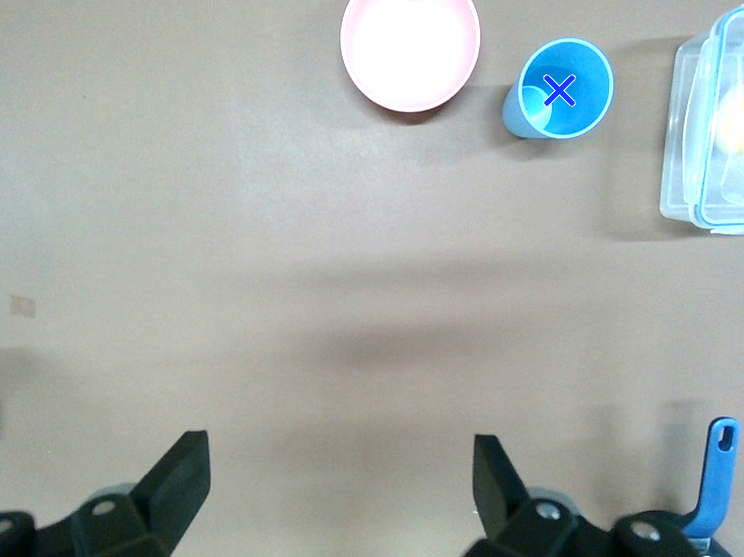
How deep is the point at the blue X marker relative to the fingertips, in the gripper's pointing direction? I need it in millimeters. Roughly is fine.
About 324 mm

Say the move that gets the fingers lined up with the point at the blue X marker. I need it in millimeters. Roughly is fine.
205 mm right, then 220 mm up

